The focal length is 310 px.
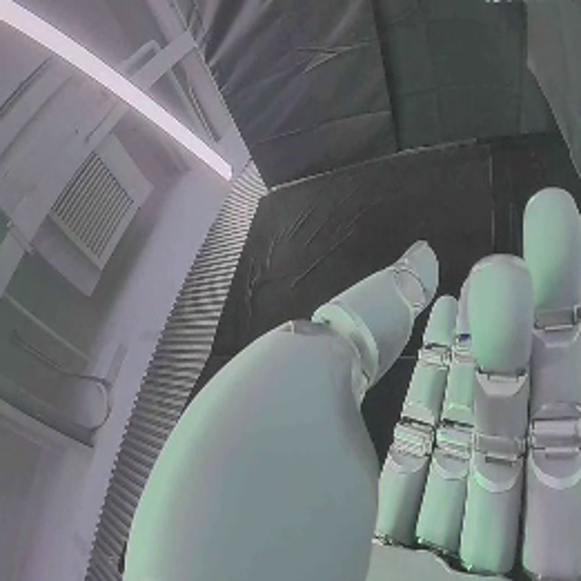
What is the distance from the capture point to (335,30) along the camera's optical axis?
3.510 ft

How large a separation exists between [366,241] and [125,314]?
1554mm

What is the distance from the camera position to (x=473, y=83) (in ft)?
3.23

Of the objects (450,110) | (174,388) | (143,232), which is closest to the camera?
(450,110)

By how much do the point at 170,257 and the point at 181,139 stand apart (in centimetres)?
63.0

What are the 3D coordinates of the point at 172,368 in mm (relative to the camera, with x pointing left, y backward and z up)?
(644, -1581, -310)

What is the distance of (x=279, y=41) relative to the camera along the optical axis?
1171 millimetres

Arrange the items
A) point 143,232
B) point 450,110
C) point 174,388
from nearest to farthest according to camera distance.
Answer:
point 450,110
point 174,388
point 143,232

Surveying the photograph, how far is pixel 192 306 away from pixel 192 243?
0.53 m

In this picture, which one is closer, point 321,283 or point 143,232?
point 321,283

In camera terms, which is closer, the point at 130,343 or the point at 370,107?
the point at 370,107

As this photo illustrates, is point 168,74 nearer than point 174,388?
No

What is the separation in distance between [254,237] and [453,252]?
1001mm

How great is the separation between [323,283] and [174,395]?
892mm

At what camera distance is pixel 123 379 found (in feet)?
5.66

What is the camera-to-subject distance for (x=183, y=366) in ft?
5.03

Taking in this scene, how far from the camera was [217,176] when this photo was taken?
241.9 cm

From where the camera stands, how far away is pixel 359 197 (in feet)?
4.24

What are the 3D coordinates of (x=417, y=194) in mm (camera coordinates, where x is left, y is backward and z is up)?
(-476, -1110, 314)

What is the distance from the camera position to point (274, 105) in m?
1.39

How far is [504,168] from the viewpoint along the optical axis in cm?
94.6

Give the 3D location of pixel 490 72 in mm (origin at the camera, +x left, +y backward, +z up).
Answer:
(-708, -922, 719)

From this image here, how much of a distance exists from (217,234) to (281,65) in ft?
3.31
